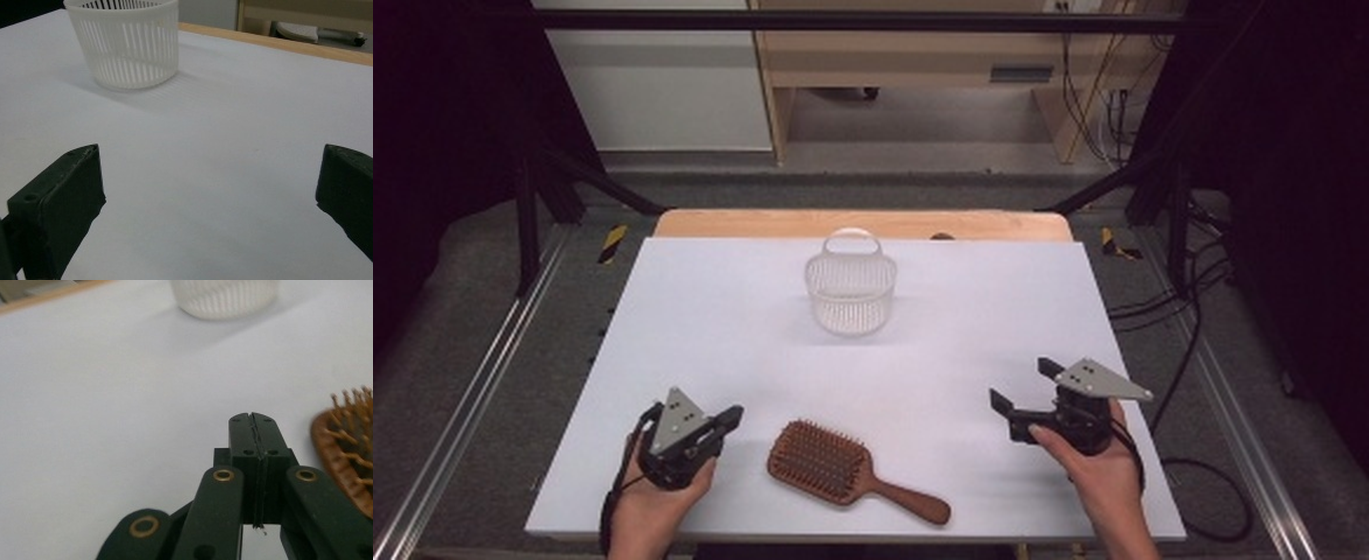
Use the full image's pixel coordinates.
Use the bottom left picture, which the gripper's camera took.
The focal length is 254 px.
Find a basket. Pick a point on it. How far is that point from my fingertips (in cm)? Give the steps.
Where the fingertips would meet: pixel (245, 436), depth ≈ 11.4 cm
Basket: pixel (225, 298), depth ≈ 25.7 cm
Forward = object depth - fingertip depth = 25.7 - 11.4 = 14.3 cm
Right of the fingertips ≈ -0.8 cm
Down from the fingertips ≈ -13.2 cm
Straight-line distance = √(forward² + right² + down²) = √(14.3² + (-0.8)² + (-13.2)²) = 19.5 cm
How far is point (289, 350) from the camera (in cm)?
23.1
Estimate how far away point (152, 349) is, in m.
0.25
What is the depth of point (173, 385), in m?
0.21
